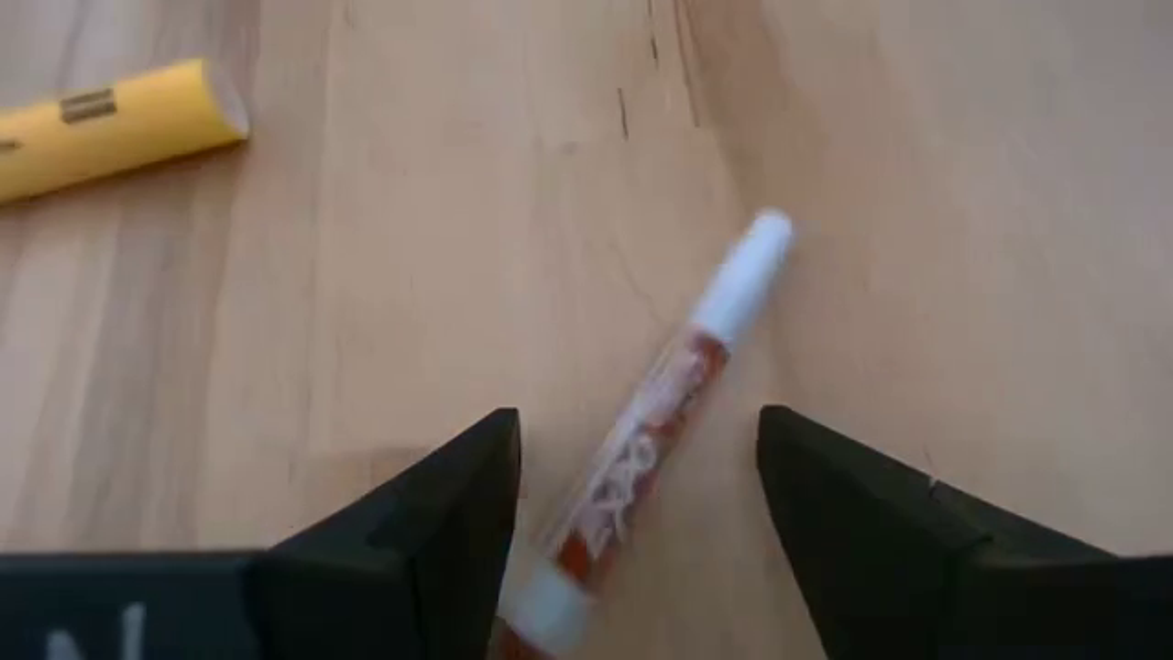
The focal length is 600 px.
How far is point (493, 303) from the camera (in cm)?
12.4
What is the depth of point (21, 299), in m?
0.13
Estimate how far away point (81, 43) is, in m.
0.16
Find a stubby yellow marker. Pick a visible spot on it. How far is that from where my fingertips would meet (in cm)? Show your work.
Where the fingertips would meet: at (646, 439), depth ~ 11.0 cm
Stubby yellow marker: at (110, 127), depth ~ 13.0 cm
Ahead = object depth - fingertip depth = 13.0 - 11.0 = 2.0 cm
Right of the fingertips ~ -11.6 cm
Down from the fingertips ~ -6.5 cm
Straight-line distance = sqrt(ahead**2 + right**2 + down**2) = sqrt(2.0**2 + (-11.6)**2 + (-6.5)**2) = 13.4 cm
